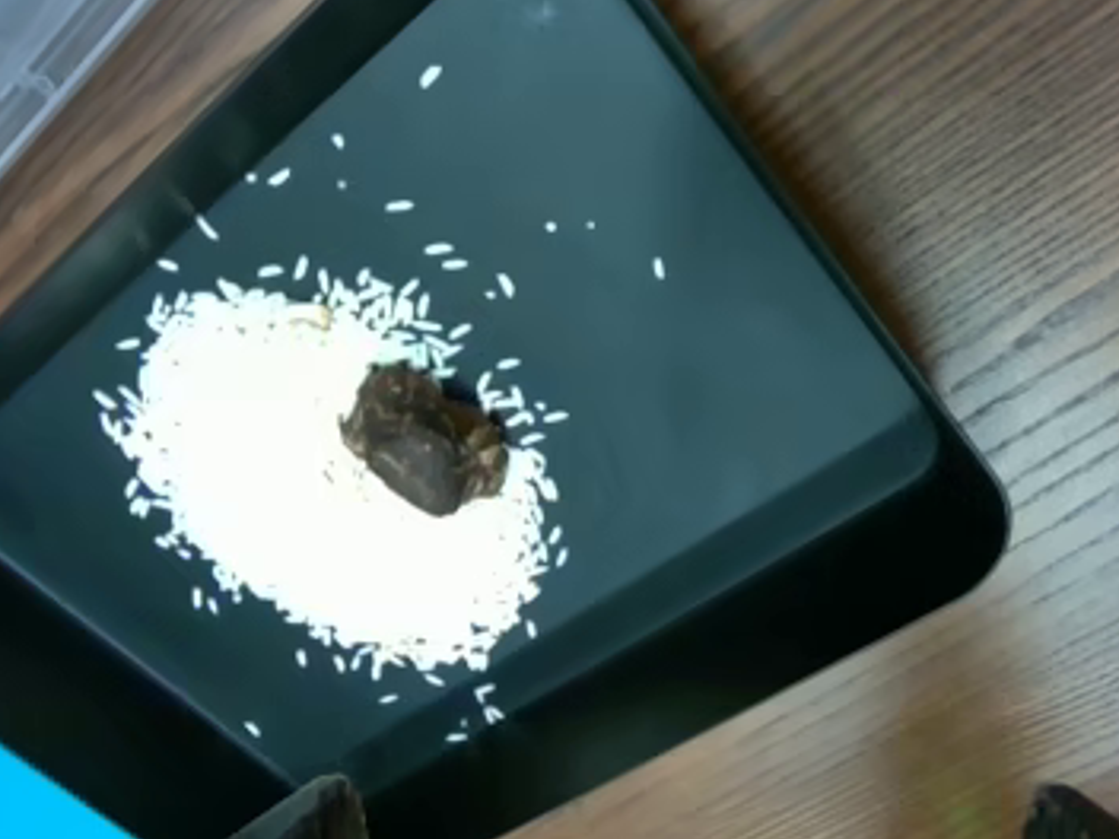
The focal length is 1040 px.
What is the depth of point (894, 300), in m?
0.256
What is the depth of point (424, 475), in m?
0.260
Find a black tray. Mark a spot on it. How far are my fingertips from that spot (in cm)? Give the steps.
Where the fingertips would meet: pixel (684, 838), depth ~ 9.5 cm
Black tray: pixel (805, 525), depth ~ 28.9 cm
Forward = object depth - fingertip depth = 28.9 - 9.5 = 19.4 cm
Right of the fingertips ~ 3.3 cm
Down from the fingertips ~ -1.6 cm
Total distance = sqrt(forward**2 + right**2 + down**2) = sqrt(19.4**2 + 3.3**2 + (-1.6)**2) = 19.7 cm
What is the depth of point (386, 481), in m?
0.263
